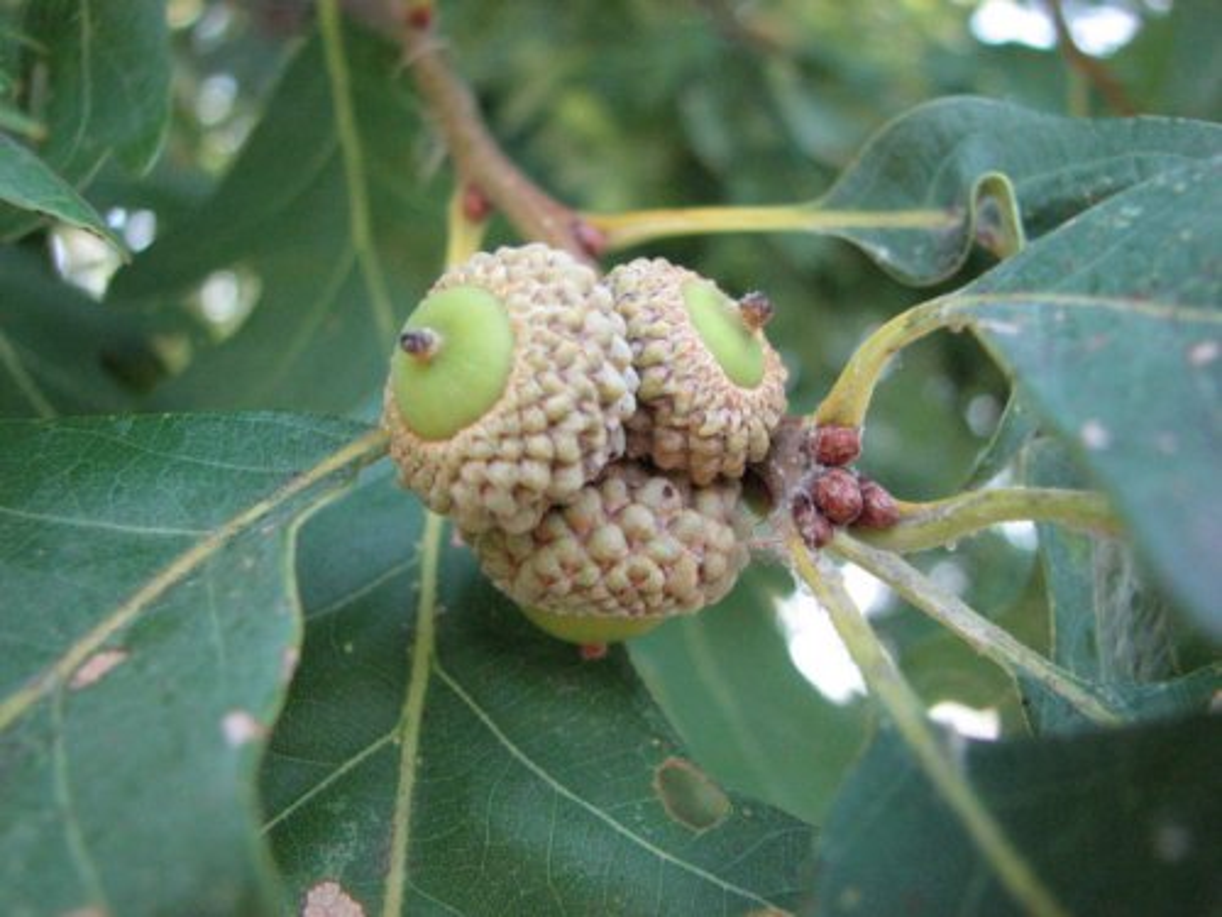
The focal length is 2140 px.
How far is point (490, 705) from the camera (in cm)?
13.1
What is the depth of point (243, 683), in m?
0.104
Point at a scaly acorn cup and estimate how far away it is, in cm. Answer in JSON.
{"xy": [509, 387], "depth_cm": 11.6}
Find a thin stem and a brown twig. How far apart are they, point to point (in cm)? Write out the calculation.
Thin stem: pixel (751, 223), depth ≈ 15.1 cm
Brown twig: pixel (487, 150), depth ≈ 16.3 cm
Difference in the image plane ≈ 2.1 cm
Depth difference = 16.3 − 15.1 = 1.2 cm
Distance = √(difference in the image plane² + depth difference²) = √(2.1² + 1.2²) = 2.4 cm
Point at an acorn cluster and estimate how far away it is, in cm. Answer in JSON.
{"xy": [585, 431], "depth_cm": 11.7}
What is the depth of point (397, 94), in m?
0.178
